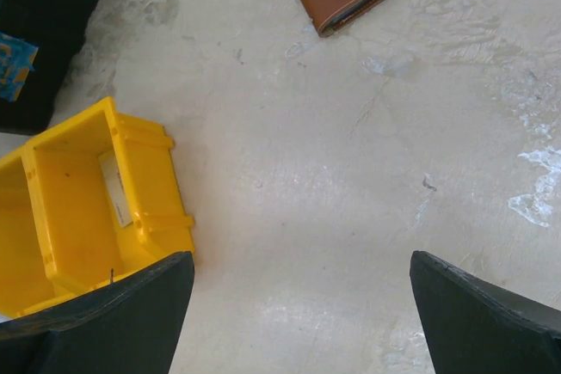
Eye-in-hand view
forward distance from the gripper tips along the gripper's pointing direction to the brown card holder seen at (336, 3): 26.2 cm
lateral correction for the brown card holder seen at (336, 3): Right
